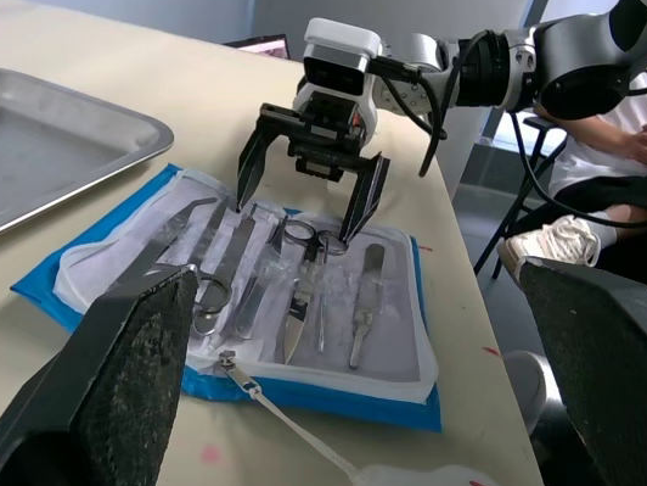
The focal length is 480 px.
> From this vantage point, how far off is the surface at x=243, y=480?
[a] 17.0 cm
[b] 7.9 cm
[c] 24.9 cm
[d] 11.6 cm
a
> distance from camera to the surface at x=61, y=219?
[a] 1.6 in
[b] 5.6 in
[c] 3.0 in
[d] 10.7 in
d
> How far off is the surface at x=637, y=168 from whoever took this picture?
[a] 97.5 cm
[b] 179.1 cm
a
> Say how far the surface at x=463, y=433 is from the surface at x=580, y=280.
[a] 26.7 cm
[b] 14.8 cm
b
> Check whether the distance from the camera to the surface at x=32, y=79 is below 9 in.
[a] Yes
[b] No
b
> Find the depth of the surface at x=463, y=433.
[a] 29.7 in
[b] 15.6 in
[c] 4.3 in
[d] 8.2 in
d
